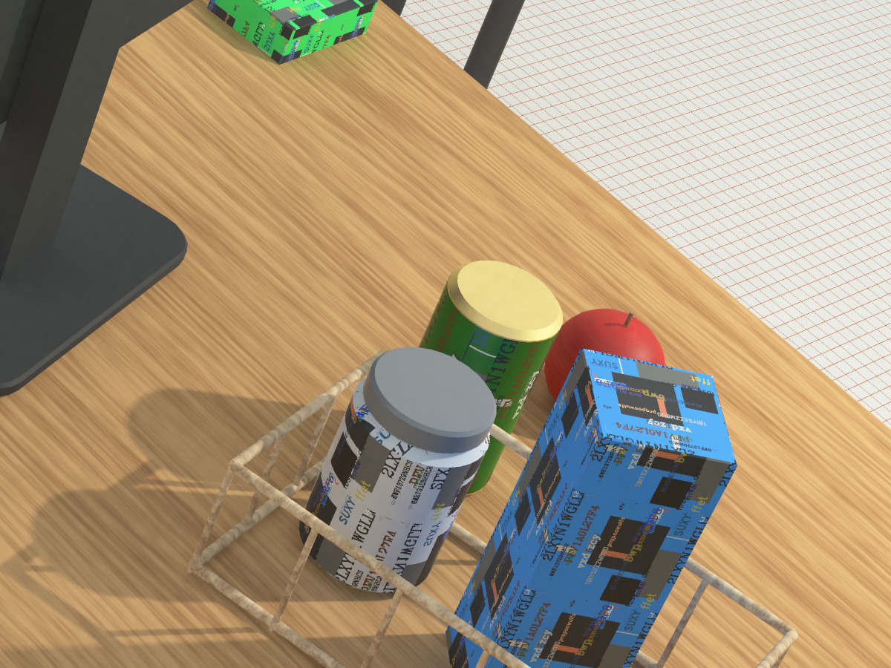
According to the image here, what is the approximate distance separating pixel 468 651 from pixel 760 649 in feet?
0.668

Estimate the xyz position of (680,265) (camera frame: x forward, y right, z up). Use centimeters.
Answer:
(194.4, 15.1, 4.4)

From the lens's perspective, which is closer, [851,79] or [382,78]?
[382,78]

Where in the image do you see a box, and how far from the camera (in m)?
[599,517], 1.456 m

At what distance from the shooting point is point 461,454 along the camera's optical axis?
1543 mm

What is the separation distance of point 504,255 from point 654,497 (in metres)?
0.454

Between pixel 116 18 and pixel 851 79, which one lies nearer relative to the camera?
pixel 116 18

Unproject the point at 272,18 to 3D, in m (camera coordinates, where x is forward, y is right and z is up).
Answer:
(1.956, -0.111, 0.204)

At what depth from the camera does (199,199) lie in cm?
181.7

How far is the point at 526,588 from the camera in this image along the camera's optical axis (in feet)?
4.861

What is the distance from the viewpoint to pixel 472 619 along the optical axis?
1.549m

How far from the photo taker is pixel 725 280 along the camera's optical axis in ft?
10.234

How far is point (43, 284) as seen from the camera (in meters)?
1.684

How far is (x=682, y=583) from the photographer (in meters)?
1.690

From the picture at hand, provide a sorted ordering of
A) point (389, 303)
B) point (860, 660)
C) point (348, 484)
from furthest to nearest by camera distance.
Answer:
point (389, 303)
point (860, 660)
point (348, 484)

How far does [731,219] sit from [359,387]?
66.94 inches

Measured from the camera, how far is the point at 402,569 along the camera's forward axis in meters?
1.579

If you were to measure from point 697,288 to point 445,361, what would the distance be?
1.294 feet
